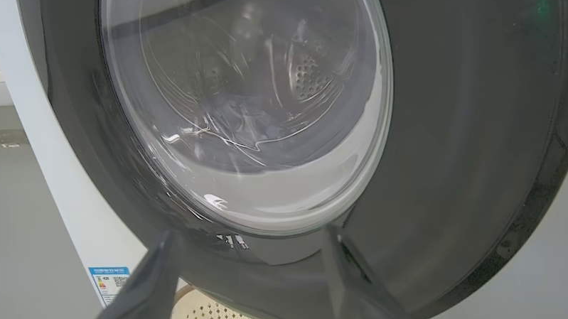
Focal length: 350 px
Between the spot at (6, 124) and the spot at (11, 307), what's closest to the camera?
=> spot at (11, 307)
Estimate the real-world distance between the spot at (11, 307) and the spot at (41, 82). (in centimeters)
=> 52.3
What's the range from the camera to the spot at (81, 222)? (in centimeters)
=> 47.8
